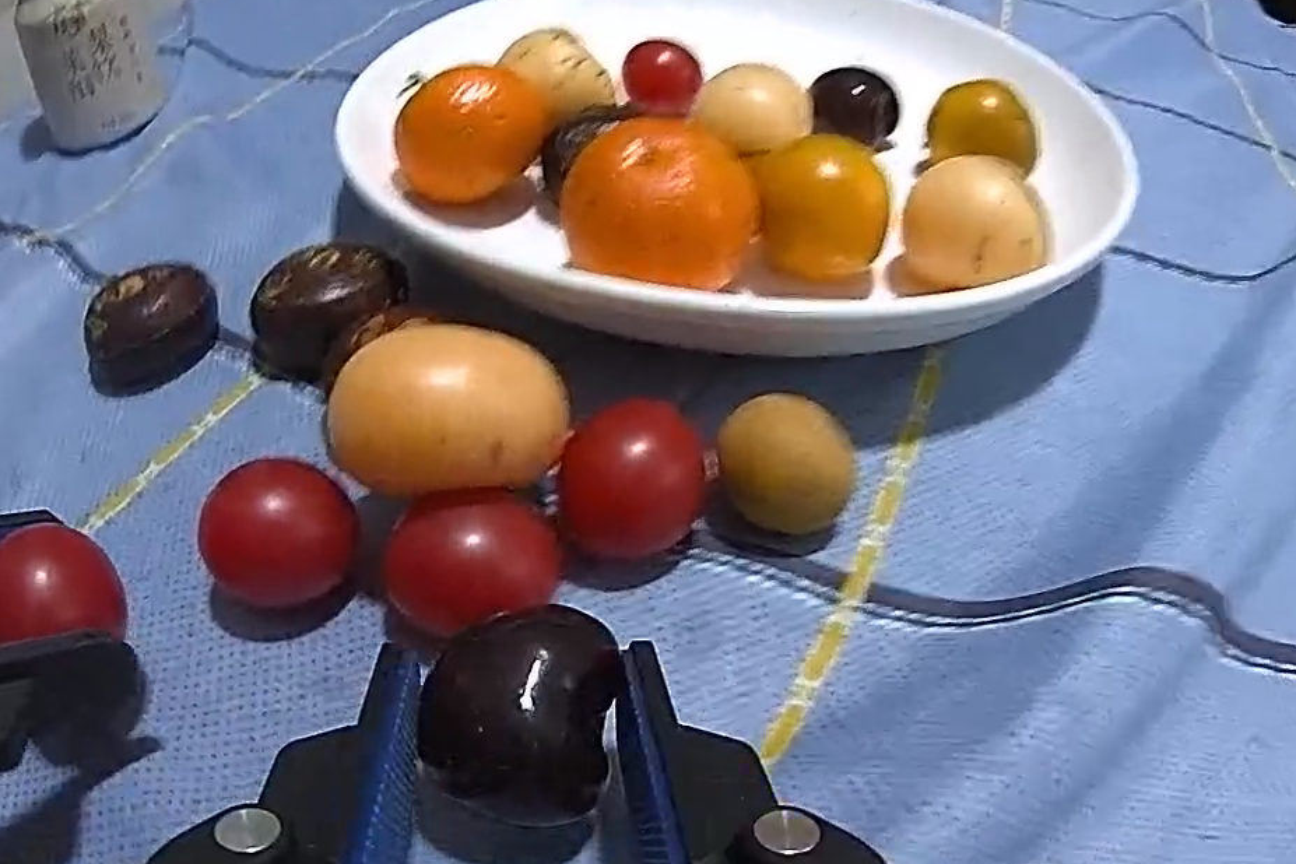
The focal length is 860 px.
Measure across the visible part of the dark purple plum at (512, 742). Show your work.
True span ≈ 3.1 cm
Edge pixels: (500, 818), (534, 607)
Span in the image = √((534 - 500)² + (818 - 607)²) = 214 px
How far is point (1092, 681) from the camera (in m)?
0.125
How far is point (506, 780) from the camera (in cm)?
11.0
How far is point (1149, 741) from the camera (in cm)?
12.1
